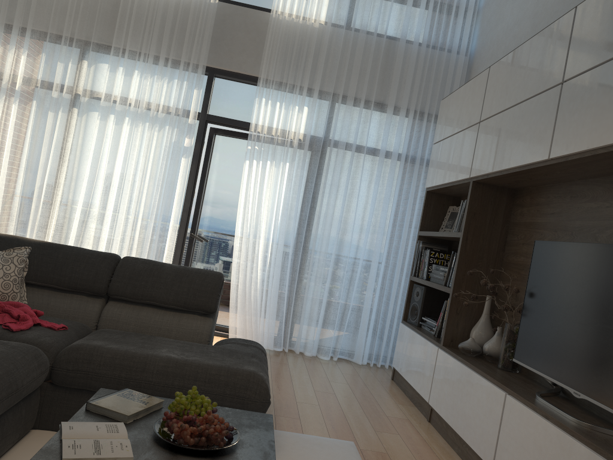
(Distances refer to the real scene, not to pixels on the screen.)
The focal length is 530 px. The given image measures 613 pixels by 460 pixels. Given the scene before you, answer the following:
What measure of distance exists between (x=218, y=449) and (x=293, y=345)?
3312 millimetres

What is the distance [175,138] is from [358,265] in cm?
202

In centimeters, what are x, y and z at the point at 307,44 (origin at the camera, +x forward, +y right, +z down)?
(497, 1, -173)

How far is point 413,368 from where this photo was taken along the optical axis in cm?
406

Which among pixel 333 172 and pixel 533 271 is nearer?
pixel 533 271

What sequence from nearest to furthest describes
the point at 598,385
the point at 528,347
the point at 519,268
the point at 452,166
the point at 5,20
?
the point at 598,385 < the point at 528,347 < the point at 519,268 < the point at 452,166 < the point at 5,20

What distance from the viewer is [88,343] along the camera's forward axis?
248 centimetres

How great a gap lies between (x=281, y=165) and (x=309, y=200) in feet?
1.40

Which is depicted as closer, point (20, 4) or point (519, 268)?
point (519, 268)

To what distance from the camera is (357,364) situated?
4973 mm

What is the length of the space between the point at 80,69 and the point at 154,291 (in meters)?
2.72

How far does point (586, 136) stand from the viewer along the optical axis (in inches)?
92.9

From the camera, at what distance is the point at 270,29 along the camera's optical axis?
4822 millimetres

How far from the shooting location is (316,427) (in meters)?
3.12

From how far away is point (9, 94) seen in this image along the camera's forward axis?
4.72 meters

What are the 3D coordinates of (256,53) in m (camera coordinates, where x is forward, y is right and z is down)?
(5.00, -0.47, -1.67)

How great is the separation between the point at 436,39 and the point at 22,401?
4.54 m

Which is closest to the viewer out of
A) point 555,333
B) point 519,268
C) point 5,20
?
point 555,333

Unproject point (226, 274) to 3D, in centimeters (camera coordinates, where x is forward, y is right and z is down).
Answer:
(524, -79, 43)

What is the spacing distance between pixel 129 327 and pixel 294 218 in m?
2.11

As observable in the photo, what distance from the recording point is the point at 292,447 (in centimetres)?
273

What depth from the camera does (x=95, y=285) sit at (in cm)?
310

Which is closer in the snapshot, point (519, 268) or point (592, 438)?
point (592, 438)
